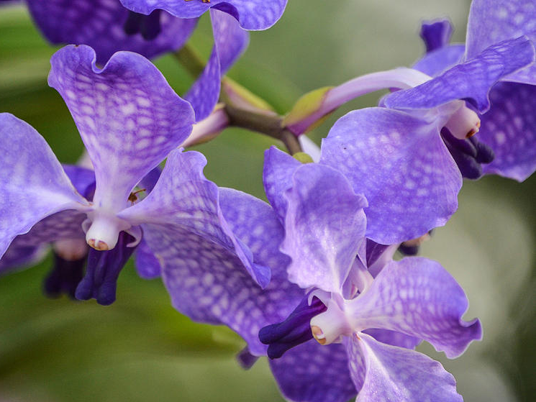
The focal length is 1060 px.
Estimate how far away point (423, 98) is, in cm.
23.8
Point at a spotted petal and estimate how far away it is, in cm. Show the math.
Pixel: (225, 272)
Endpoints: (157, 185), (283, 318)
Size in pixels = sqrt((283 - 157)^2 + (318 - 185)^2) = 183 px
Real size ≈ 4.5 cm
Depth = focal length * real size / size in pixels = 1060 * 4.5 / 183 = 26.1 cm
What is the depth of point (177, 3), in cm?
23.6
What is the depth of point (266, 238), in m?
0.24
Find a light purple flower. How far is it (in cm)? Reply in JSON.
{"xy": [361, 313], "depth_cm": 25.0}
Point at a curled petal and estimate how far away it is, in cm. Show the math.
Pixel: (120, 117)
Endpoints: (84, 45), (146, 173)
Size in pixels = sqrt((146 - 84)^2 + (173 - 45)^2) = 142 px
Real size ≈ 3.3 cm
Depth = focal length * real size / size in pixels = 1060 * 3.3 / 142 = 24.6 cm
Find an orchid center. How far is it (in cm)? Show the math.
Pixel: (103, 229)
Endpoints: (85, 232), (131, 225)
Size in pixels = sqrt((131 - 85)^2 + (232 - 225)^2) = 47 px
Real size ≈ 1.1 cm
Depth = focal length * real size / size in pixels = 1060 * 1.1 / 47 = 24.8 cm
